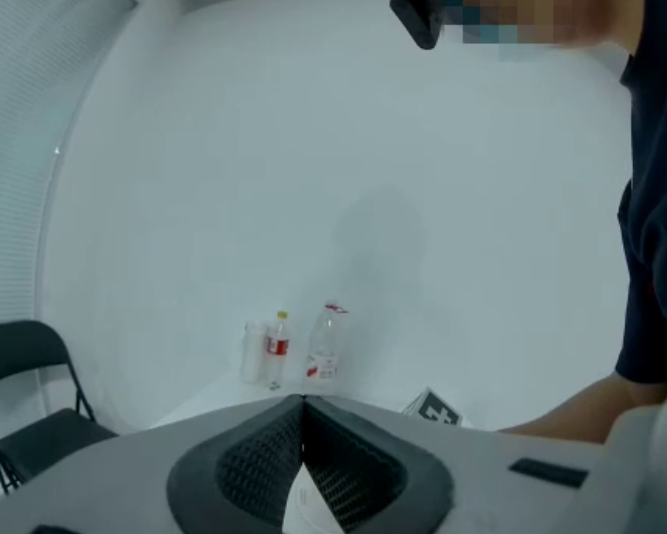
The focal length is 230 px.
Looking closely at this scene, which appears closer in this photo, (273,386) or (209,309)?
(273,386)

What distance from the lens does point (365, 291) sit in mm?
733

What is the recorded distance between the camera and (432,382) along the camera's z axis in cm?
70.2

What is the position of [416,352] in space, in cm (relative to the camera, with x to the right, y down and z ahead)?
(26.9, 26.9, 71.0)

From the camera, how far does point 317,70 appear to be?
81.4 centimetres

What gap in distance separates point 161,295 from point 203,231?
12.38 inches

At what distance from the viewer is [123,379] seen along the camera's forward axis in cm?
75.9

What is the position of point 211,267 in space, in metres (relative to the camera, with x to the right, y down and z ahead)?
(-0.435, -0.003, 0.768)

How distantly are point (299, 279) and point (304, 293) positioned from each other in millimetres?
48

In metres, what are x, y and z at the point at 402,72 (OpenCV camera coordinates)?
(0.296, -0.777, 0.792)

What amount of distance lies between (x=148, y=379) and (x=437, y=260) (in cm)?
121.5

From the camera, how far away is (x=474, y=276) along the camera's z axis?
71.8 centimetres

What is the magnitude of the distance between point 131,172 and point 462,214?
1.39 m

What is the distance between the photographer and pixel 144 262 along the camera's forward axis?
788 millimetres

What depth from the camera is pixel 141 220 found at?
803 mm

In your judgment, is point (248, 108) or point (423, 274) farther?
point (248, 108)

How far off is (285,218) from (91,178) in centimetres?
99.6

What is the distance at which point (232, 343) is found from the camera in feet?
2.44

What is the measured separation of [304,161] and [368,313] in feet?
1.83

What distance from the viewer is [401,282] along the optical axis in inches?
28.73

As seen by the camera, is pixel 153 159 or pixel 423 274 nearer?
pixel 423 274
